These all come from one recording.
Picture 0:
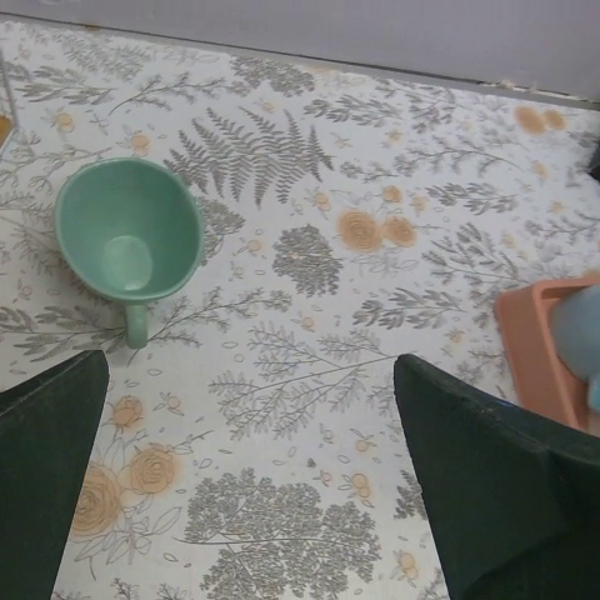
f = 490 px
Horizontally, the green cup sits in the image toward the left.
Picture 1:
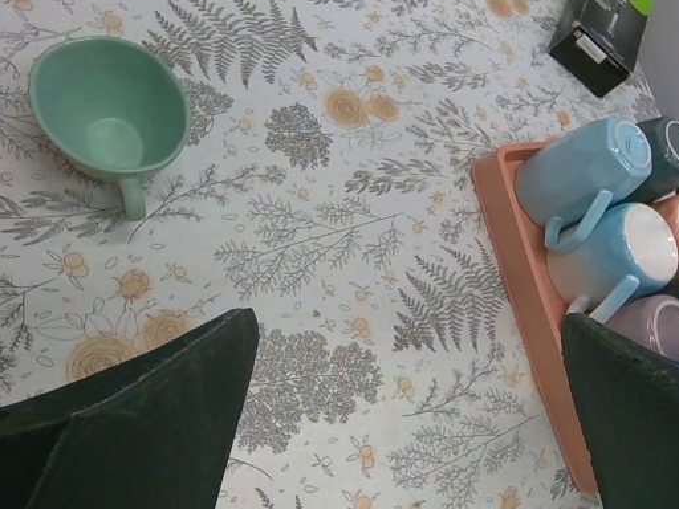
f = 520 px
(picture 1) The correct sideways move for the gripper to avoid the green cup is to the right.
